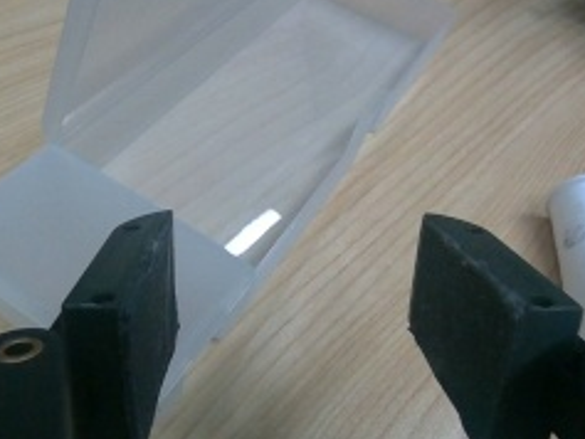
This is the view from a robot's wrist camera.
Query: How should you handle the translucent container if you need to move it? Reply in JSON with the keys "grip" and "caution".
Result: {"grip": "pinch one of its thin side walls between the jaws", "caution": "squeeze gently so the thin walls don't bend or crack"}
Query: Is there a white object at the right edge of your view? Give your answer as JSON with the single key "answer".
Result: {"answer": "yes"}
Query: Is the spot at (x=566, y=136) further back in the scene than the box @ (x=218, y=129)?
Result: Yes
Query: From the box @ (x=218, y=129), how far is the spot at (x=566, y=136)?
Result: 14.7 cm
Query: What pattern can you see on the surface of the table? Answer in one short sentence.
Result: The table has a streaky wood-grain pattern.
